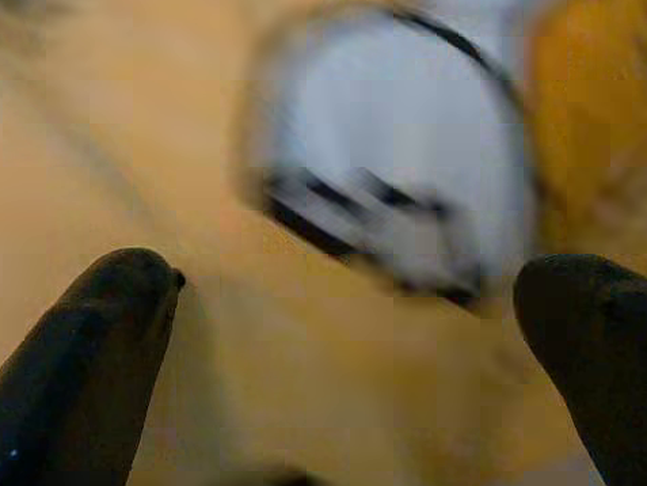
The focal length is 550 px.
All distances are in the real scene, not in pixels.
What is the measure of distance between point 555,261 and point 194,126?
8.1 cm

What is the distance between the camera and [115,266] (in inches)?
3.36

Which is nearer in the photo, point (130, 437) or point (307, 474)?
point (130, 437)

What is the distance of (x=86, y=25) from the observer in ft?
0.42

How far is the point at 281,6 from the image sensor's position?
0.15m

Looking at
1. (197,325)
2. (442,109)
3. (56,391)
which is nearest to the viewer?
(56,391)

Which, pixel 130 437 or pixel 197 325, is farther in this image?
pixel 197 325

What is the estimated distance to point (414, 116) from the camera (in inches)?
5.82

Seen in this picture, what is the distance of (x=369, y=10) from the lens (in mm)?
157

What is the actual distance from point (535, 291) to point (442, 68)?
0.08 metres

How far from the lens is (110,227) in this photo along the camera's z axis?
0.11 m

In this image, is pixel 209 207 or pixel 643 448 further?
pixel 209 207

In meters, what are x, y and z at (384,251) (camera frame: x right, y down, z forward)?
(0.015, 0.002, 0.136)

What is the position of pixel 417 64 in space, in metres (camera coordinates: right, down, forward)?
(0.026, -0.050, 0.154)

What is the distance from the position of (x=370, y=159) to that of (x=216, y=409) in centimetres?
7.1

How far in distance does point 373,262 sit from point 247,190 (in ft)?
0.12

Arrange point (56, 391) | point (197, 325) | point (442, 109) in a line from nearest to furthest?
point (56, 391), point (197, 325), point (442, 109)

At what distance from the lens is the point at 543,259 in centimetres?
9.8

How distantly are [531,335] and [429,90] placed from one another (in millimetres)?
78

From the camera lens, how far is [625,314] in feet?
0.25

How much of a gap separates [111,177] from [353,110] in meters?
0.06

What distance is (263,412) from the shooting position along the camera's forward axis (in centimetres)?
10.9

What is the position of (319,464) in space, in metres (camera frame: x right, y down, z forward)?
(-0.001, 0.044, 0.111)
